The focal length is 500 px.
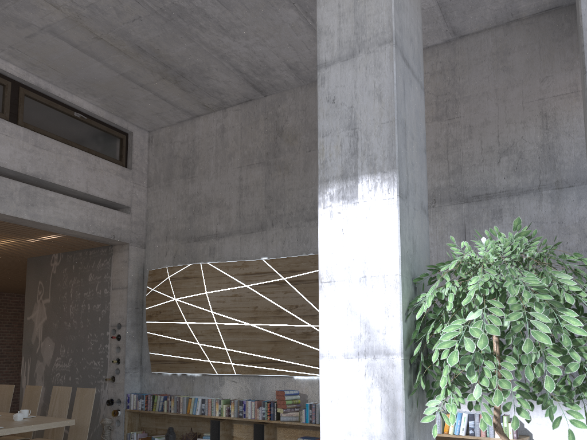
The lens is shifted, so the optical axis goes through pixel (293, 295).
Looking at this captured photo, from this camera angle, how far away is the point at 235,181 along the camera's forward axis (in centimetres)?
706

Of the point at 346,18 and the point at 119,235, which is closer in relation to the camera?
the point at 346,18

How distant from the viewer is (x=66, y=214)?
21.8 ft

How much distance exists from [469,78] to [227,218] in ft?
11.5

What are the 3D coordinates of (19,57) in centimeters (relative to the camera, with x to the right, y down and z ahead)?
(-326, -284, 598)

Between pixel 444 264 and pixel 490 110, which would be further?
pixel 490 110

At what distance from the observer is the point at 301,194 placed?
21.3ft

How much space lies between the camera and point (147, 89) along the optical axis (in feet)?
22.1

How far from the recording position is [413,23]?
262 centimetres

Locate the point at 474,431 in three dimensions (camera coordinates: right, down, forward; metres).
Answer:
(1.78, 1.33, 4.93)

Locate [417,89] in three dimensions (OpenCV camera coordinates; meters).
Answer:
(0.65, -1.08, 2.63)

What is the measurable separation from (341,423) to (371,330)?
1.46 feet

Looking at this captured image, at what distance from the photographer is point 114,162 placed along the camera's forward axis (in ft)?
24.6

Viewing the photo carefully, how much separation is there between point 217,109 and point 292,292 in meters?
3.02

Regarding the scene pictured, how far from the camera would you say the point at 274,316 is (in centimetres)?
644

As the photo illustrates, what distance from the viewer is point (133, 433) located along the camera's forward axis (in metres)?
7.28

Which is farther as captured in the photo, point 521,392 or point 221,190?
point 221,190

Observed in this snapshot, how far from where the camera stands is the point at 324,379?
2.34 metres

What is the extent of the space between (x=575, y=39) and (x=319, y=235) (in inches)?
174

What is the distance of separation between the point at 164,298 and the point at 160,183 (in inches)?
76.3

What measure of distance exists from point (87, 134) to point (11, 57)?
1.35 metres

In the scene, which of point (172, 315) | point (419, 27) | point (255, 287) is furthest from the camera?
point (172, 315)

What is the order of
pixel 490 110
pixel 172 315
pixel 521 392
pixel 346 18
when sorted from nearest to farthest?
pixel 521 392 < pixel 346 18 < pixel 490 110 < pixel 172 315
